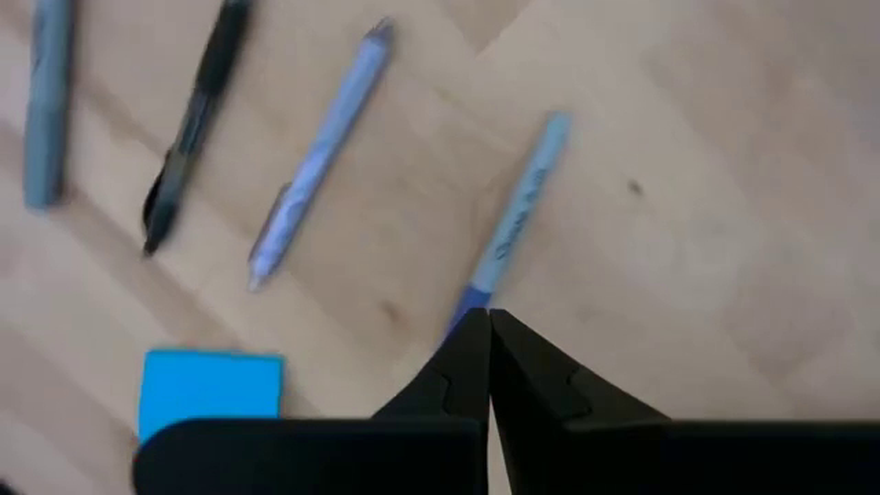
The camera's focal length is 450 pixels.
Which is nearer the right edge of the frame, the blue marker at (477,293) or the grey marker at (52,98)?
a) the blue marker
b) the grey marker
a
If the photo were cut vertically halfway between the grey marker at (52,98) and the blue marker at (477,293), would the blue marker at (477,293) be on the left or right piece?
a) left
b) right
b
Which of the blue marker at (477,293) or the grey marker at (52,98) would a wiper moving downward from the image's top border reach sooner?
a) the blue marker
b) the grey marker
b
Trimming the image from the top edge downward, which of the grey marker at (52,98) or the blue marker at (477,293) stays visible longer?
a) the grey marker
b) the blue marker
b
